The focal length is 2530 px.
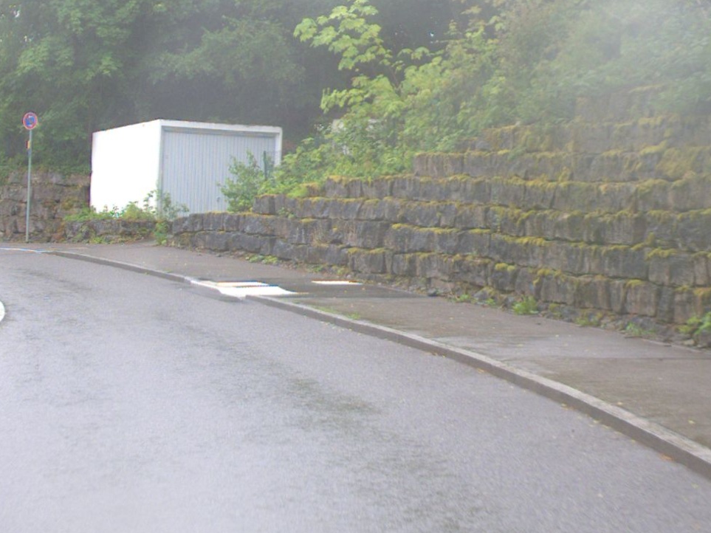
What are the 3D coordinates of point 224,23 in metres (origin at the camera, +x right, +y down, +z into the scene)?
(-3.51, -6.46, 67.62)

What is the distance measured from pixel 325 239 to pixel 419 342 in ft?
55.4

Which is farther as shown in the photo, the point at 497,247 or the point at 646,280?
the point at 497,247

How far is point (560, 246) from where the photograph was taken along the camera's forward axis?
3032cm

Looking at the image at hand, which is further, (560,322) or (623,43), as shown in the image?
(623,43)

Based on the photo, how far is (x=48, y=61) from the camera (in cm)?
6217

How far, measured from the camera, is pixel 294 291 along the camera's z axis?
35.7 meters

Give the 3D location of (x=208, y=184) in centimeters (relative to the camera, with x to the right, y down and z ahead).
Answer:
(-340, -187, 5858)

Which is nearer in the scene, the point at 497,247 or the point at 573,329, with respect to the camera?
the point at 573,329

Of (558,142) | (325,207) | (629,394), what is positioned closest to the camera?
(629,394)

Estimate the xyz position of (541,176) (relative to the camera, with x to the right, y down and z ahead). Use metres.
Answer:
(2.39, -1.16, 32.50)

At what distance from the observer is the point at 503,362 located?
72.0 ft

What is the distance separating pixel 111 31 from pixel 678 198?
143ft

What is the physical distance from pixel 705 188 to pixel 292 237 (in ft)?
64.7

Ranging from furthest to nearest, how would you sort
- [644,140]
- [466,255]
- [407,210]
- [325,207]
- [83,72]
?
[83,72]
[325,207]
[407,210]
[466,255]
[644,140]

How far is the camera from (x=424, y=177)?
3782 cm

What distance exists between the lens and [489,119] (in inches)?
1456

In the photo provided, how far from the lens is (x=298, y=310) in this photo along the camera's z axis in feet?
105

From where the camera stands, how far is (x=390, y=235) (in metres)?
38.5

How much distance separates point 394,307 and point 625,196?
13.7 ft

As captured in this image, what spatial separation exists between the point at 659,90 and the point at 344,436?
44.4 feet

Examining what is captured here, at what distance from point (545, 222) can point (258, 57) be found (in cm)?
3174

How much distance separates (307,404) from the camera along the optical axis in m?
18.6
